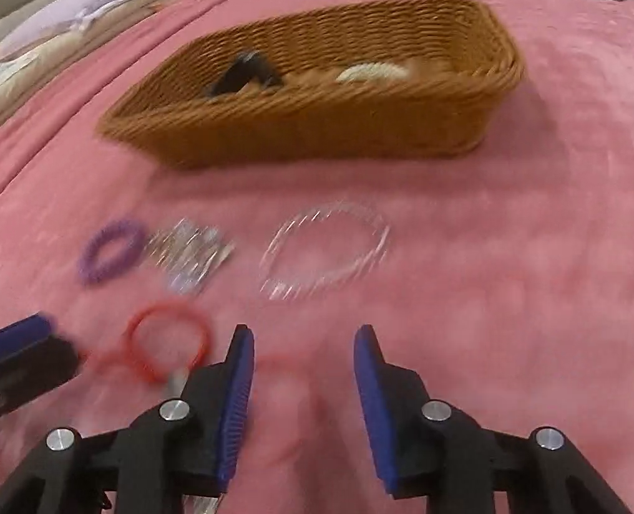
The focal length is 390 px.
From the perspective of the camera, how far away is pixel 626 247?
142 millimetres

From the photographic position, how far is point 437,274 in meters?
0.164

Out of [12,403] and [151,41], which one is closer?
[12,403]

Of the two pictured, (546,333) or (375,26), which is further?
(375,26)

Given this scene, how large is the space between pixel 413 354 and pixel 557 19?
0.487 m

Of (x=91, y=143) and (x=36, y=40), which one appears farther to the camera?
(x=36, y=40)

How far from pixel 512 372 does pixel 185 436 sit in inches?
4.49

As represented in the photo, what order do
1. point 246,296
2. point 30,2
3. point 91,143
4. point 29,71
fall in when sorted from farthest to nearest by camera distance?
point 30,2 > point 29,71 > point 91,143 > point 246,296

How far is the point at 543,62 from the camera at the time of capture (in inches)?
10.78

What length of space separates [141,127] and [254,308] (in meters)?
0.139

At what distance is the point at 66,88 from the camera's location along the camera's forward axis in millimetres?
622

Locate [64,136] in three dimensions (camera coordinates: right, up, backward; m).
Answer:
(-0.361, 0.171, -0.445)

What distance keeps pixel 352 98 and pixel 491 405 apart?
0.148 m

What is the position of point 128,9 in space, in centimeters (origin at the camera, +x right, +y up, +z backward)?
(-54.5, 72.0, -84.5)

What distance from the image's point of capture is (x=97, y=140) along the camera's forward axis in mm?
385

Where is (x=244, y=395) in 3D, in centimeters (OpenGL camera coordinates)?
(-2.0, -3.9, -10.2)

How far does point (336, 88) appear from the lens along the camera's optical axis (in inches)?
6.91

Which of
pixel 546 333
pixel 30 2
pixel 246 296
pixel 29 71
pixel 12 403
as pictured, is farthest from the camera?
pixel 30 2

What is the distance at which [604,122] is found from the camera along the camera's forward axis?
204 mm

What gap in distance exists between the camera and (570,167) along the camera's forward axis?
0.185m

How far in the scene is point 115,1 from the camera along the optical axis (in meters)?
0.807

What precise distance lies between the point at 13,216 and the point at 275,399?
1.245ft

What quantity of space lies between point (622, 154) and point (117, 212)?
0.359 m
